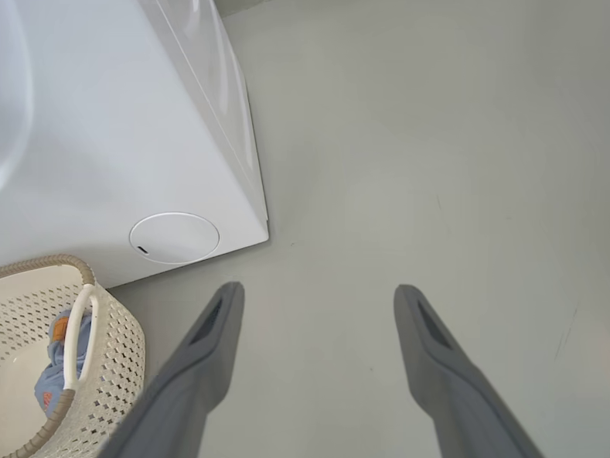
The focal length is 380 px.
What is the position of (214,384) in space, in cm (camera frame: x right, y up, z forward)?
(-1.9, -3.2, 8.0)

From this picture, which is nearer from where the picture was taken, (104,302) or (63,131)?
(63,131)

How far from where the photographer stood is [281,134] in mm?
656

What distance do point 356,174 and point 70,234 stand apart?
372 mm

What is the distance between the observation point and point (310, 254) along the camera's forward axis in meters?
0.504

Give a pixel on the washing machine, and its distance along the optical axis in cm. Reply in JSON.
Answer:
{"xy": [121, 108], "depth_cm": 32.1}

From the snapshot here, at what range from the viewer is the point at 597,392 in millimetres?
344

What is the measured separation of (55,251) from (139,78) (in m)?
0.262

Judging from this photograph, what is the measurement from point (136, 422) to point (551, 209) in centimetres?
50.9

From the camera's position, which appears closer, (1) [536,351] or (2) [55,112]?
(2) [55,112]

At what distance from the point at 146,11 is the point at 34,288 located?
0.363 metres

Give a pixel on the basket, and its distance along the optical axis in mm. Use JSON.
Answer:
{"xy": [114, 357], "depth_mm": 398}

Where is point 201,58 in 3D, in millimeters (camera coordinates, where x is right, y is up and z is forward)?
(-110, 182, 410)

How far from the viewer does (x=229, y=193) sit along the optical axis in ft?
1.396

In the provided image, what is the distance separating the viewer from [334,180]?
567mm

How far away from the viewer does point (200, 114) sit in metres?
0.350

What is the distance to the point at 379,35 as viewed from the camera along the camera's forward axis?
75.5 centimetres

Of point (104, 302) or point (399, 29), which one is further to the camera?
point (399, 29)

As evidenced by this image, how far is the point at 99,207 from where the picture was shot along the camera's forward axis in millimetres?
407
